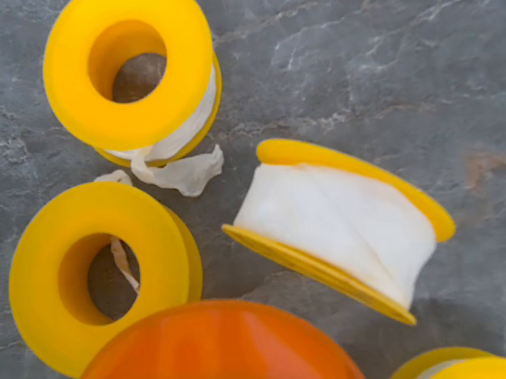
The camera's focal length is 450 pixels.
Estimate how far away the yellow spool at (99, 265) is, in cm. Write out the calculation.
True span ≈ 5.9 cm
Edges: (14, 319), (176, 217)
Span in the image = √((176 - 14)² + (319 - 217)²) = 191 px
Distance from the camera = focal length × true span / span in the image = 450 × 5.9 / 191 = 13.9 cm
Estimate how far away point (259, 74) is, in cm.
16.8
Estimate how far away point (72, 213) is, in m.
0.14
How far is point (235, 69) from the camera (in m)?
0.17
